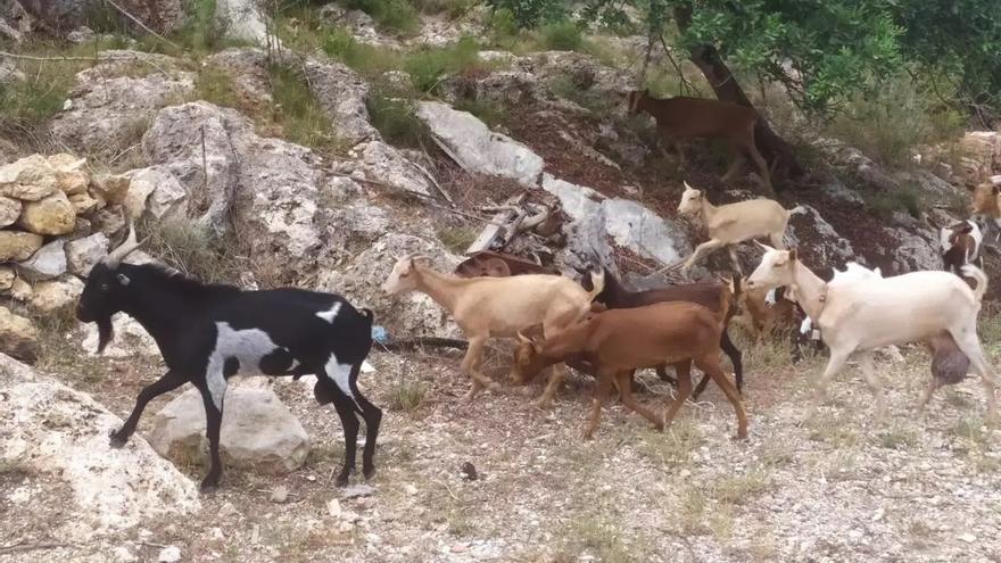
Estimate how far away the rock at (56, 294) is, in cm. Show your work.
Opposite edges: (28, 301), (82, 289)
Physical size ≈ 41.1 cm
Size in the image = √((82 − 28)² + (301 − 289)²) = 55 px
Focal length ≈ 1060 px
Depth = focal length × physical size / size in the image = 1060 × 41.1 / 55 = 792.1 cm
